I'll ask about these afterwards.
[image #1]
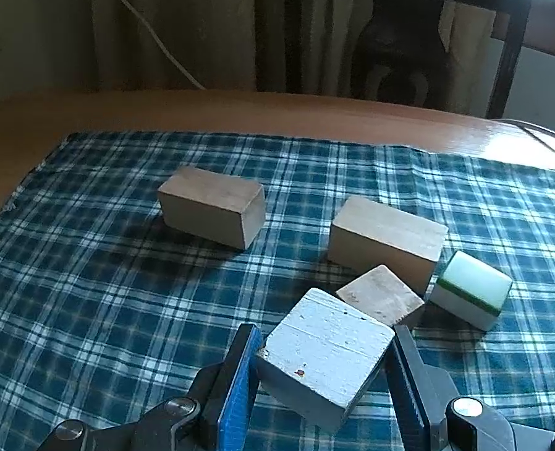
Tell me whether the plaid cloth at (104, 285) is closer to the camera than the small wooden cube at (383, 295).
No
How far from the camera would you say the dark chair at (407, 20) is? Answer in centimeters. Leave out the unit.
51.2
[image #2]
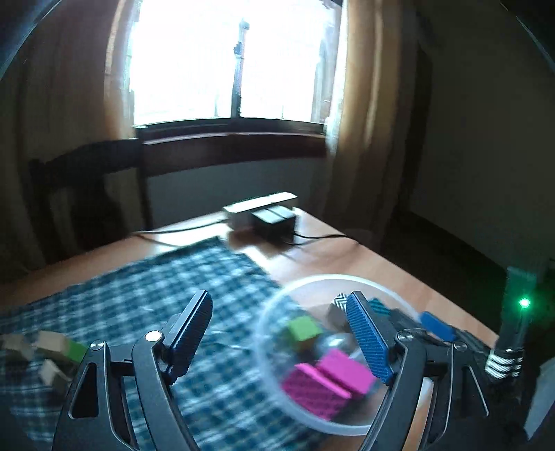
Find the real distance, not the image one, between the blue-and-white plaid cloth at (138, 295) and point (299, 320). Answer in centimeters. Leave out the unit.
23.6
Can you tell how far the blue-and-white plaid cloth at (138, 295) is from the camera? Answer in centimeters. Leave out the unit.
26.2
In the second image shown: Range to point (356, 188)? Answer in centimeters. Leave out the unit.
107.0
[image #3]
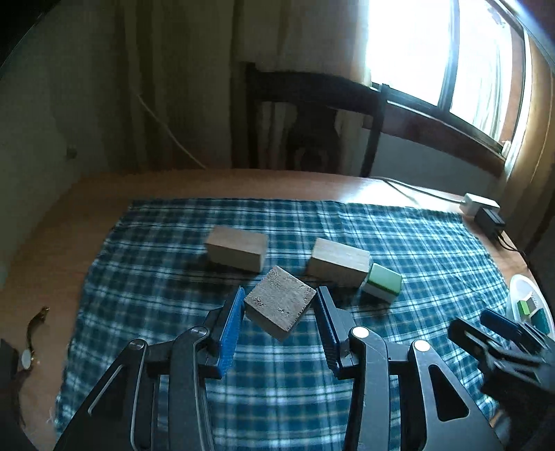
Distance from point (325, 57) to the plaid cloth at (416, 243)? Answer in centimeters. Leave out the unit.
51.2
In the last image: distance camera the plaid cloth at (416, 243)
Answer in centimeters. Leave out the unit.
27.1
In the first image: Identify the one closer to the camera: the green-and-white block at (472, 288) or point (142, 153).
green-and-white block at (472, 288)
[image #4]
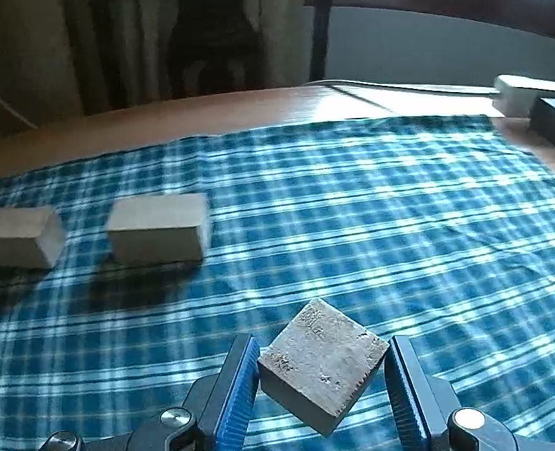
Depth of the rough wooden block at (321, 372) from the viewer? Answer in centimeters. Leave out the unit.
10.5
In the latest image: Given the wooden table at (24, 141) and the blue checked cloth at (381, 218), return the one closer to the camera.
blue checked cloth
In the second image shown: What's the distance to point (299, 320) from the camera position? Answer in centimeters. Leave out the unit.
23.1
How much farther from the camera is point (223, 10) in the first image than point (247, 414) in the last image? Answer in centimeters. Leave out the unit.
43.7
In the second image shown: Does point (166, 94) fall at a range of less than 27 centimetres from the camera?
No
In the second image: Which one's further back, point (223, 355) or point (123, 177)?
point (123, 177)
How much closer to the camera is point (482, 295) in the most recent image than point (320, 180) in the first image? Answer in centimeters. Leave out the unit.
6.9
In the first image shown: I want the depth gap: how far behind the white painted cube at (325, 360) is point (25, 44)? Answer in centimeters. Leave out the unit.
40.5
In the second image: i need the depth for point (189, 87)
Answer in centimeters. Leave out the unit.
61.4
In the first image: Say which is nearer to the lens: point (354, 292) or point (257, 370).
point (257, 370)
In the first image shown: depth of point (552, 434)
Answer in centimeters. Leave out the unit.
5.7
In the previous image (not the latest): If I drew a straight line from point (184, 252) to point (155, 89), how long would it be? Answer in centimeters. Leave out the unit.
53.0
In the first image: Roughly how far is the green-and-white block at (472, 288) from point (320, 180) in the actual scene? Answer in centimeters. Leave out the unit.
13.9
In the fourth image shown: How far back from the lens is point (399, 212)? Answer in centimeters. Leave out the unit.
26.6
